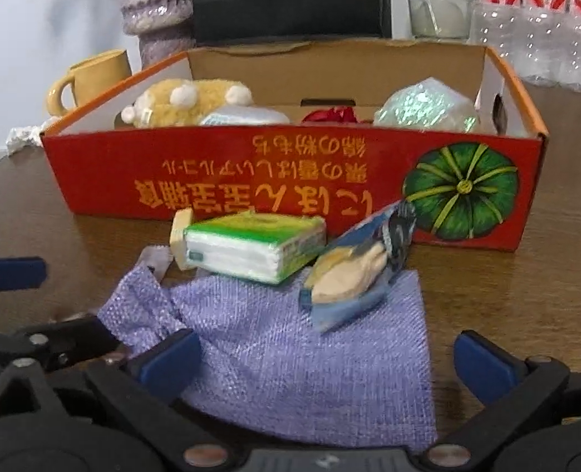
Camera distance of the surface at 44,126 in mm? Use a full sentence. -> The estimated depth of the surface at 44,126 from the camera is 478 mm.
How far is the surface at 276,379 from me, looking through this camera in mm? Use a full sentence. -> Relative to the camera, the surface at 276,379 sits at a depth of 161 mm.
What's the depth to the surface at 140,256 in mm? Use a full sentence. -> In camera coordinates, the surface at 140,256 has a depth of 236 mm.
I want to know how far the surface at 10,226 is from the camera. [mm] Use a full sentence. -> Relative to the camera, the surface at 10,226 sits at a depth of 311 mm.
